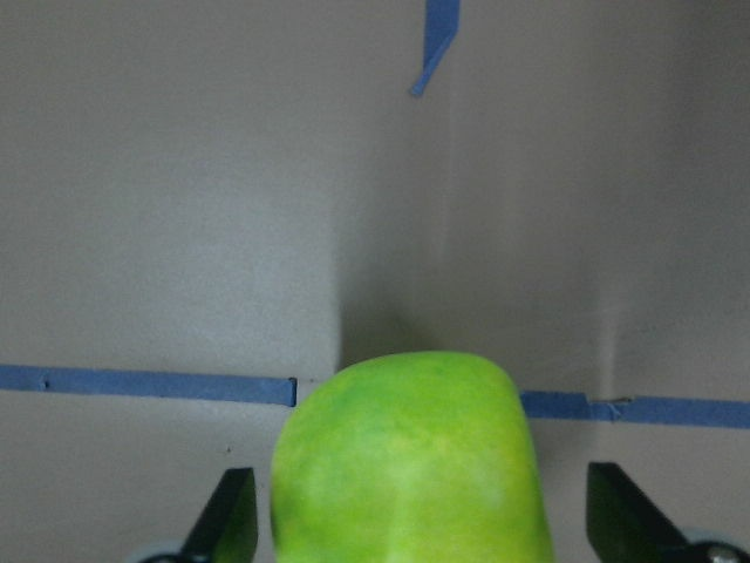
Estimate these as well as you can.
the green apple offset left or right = Left 0.5 centimetres.
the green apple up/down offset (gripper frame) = Up 2.1 centimetres.
